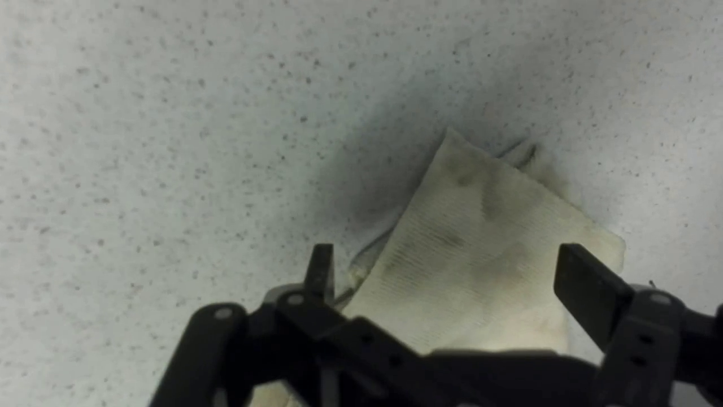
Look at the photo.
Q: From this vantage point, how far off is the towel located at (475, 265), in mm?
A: 209 millimeters
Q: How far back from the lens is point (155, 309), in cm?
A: 17.1 centimeters
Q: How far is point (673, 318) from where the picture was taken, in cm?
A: 10.6 centimeters
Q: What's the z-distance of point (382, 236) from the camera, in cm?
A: 19.6 centimeters
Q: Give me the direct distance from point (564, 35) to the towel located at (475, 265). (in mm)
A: 113 millimeters
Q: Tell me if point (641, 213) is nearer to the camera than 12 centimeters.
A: no
